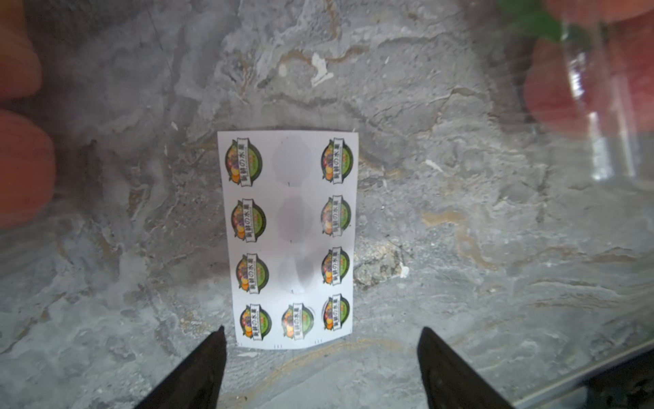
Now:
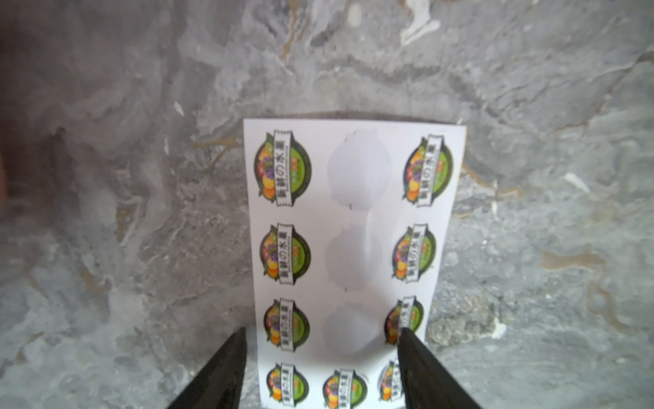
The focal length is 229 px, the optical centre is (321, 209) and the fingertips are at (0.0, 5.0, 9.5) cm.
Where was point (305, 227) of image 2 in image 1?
[260, 200]
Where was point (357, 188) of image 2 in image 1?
[292, 172]
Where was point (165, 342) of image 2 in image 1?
[162, 295]
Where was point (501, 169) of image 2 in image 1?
[384, 158]
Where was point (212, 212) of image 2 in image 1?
[197, 193]
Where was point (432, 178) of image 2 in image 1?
[340, 164]
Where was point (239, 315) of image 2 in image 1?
[218, 269]
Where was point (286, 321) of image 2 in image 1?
[252, 270]
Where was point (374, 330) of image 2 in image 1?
[315, 272]
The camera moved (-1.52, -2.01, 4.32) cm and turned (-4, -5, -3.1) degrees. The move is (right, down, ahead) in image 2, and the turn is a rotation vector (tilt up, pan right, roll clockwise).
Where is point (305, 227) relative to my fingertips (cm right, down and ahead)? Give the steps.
Match in image 1: (260, 200)
Lens distortion: small
Without the rotation = (260, 200) rotated by (4, 5, 3.1) degrees = (282, 182)
Parallax in y = 182 - 227 = -45 px
Pixels from centre = 182 - 209 = -27 px
Depth = (focal length × move down - pixels from centre × move ahead) / parallax = (229 × (-2.01) - (-27) × 4.32) / (-45) = (-460.29 - (-116.64)) / (-45) = -343.65 / (-45) = 7.6 cm
Right of the camera = (x - centre x) × depth / focal length = (305 - 321) × 7.6 / 229 = -0.5 cm
Down from the camera = (y - centre y) × depth / focal length = (227 - 209) × 7.6 / 229 = 0.6 cm
From the fingertips = (right, down, depth) - fingertips = (-0.5, 0.6, 7.6) - (0.0, 5.0, 9.5) = (-0.5, -4.4, -1.9) cm
Between the fingers? no
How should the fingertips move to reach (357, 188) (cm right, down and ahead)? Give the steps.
Match in image 1: (292, 172)
Lens distortion: small
Without the rotation = (292, 172) rotated by (4, 5, 3.1) degrees = (314, 155)
Parallax in x = 314 - 357 = -43 px
Pixels from centre = 314 - 321 = -7 px
Depth = (focal length × move right - pixels from centre × move ahead) / parallax = (229 × (-1.52) - (-7) × 4.32) / (-43) = (-348.08 - (-30.24)) / (-43) = -317.84 / (-43) = 7.4 cm
Right of the camera = (x - centre x) × depth / focal length = (357 - 321) × 7.4 / 229 = 1.2 cm
Down from the camera = (y - centre y) × depth / focal length = (188 - 209) × 7.4 / 229 = -0.7 cm
From the fingertips = (right, down, depth) - fingertips = (1.2, -0.7, 7.4) - (0.0, 5.0, 9.5) = (1.2, -5.7, -2.1) cm
Between the fingers? no
